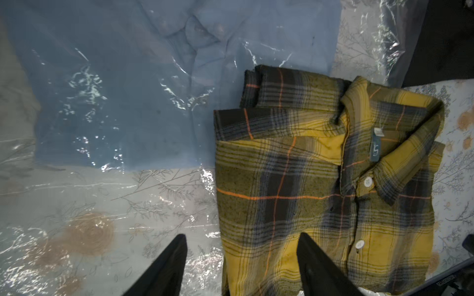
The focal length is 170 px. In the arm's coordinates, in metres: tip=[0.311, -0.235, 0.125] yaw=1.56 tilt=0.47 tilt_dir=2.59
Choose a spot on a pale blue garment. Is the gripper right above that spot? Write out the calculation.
Pale blue garment: pixel (132, 68)
Where the gripper would land: (225, 207)
Offset right in the picture ≈ -0.083 m
Offset up in the picture ≈ 0.119 m
Picture right, in the arm's axes = (cos(yaw), sin(yaw)) = (cos(1.56), sin(1.56)) = (0.011, 1.000)
Picture up, in the arm's axes = (-sin(yaw), cos(yaw)) = (-1.000, 0.011)
Move = offset right × picture right + offset up × picture up = -0.083 × (0.011, 1.000) + 0.119 × (-1.000, 0.011) = (-0.120, -0.082) m
Goal = tip + move = (0.311, -0.235) + (-0.120, -0.082) = (0.191, -0.317) m
Distance to move = √((-0.120)² + (-0.082)²) = 0.145 m
Lined up (within 0.02 m)? 0.145 ≥ 0.02, so no
